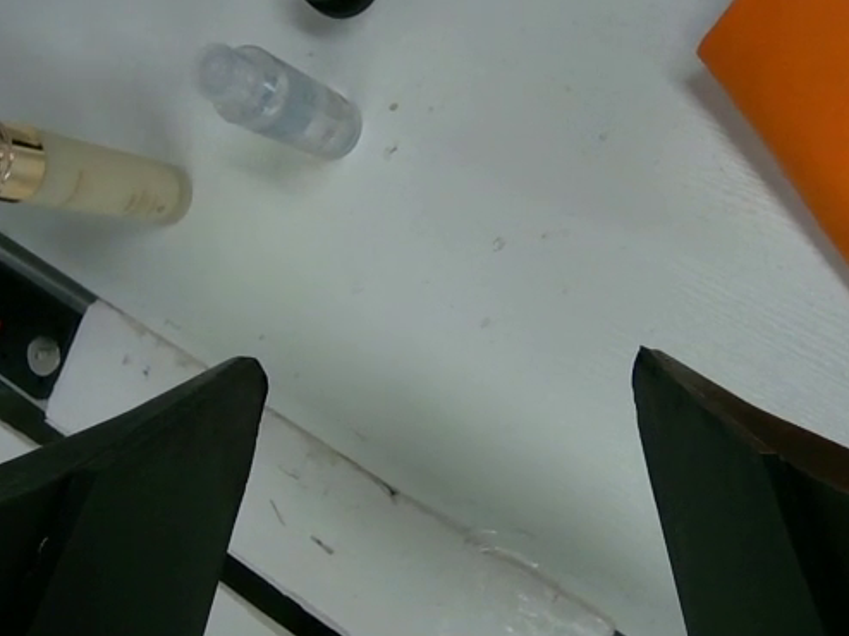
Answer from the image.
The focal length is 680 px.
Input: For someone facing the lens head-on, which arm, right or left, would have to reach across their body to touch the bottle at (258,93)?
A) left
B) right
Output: A
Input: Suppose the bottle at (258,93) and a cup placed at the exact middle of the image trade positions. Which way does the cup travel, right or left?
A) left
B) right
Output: A
